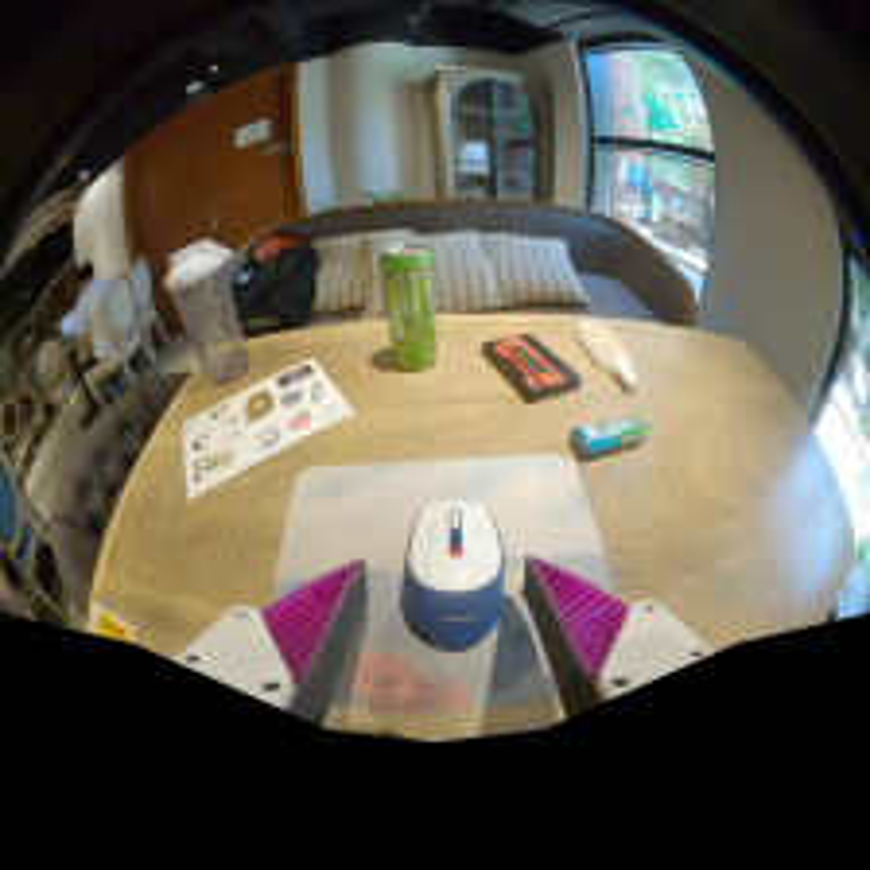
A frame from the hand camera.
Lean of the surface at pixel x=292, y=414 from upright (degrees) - 90°
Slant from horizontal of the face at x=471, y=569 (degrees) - 2°
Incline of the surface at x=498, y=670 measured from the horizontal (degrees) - 1°
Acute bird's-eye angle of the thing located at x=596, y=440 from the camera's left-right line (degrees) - 8°
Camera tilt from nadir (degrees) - 45°
